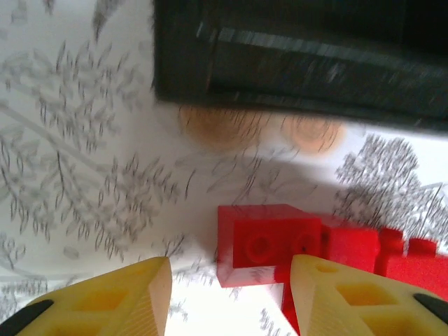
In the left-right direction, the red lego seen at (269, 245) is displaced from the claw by 1.3 centimetres to the right.
